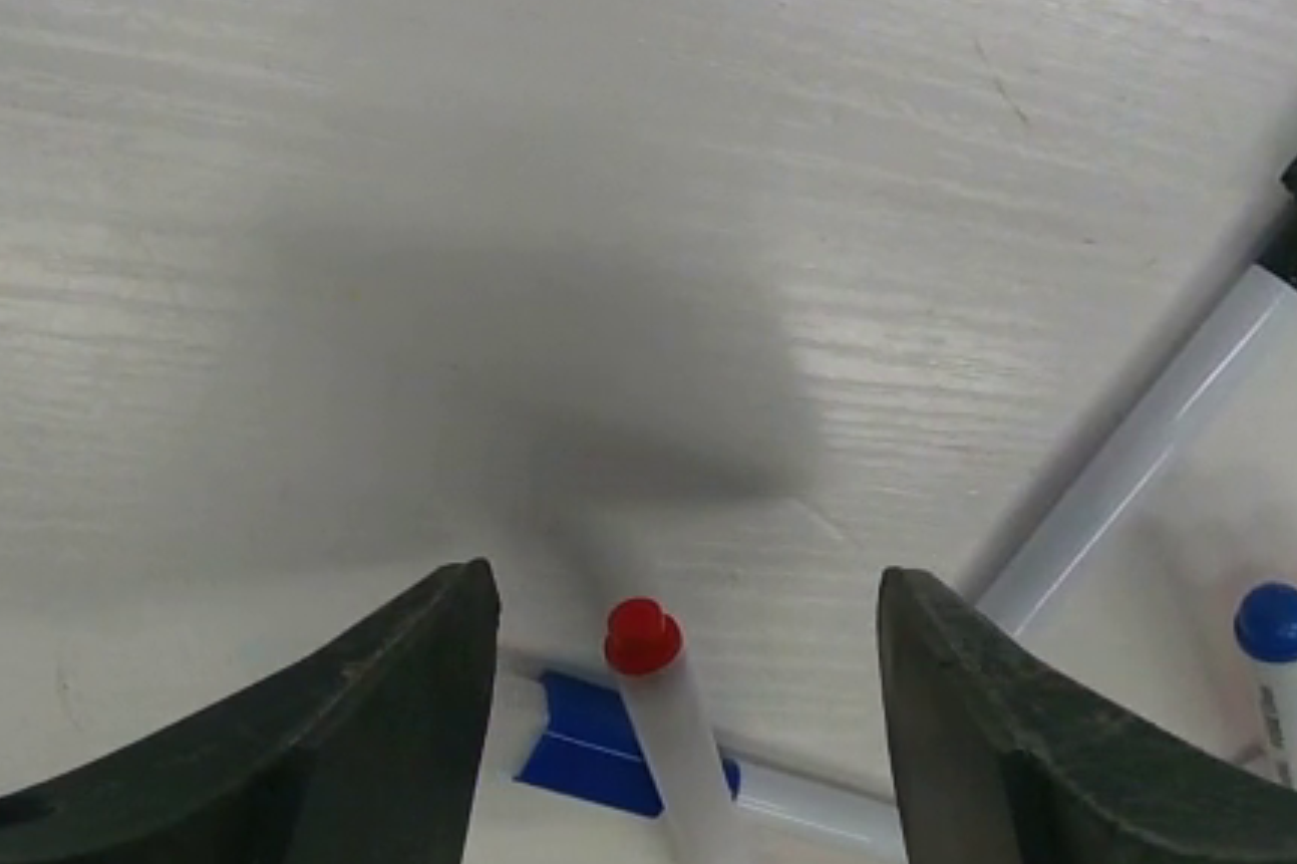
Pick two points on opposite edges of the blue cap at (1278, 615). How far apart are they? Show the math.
Physical size ≈ 1.1 cm
Edges: (1278, 585), (1278, 663)
Apparent size = 663 - 585 = 78 px
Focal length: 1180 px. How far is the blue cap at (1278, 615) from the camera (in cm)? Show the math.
Depth = focal length * physical size / apparent size = 1180 * 1.1 / 78 = 16.6 cm
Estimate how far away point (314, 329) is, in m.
0.142
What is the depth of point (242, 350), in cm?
14.1
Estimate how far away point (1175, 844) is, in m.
0.061
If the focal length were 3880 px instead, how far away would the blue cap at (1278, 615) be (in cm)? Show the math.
Depth = focal length * physical size / apparent size = 3880 * 1.1 / 78 = 54.7 cm
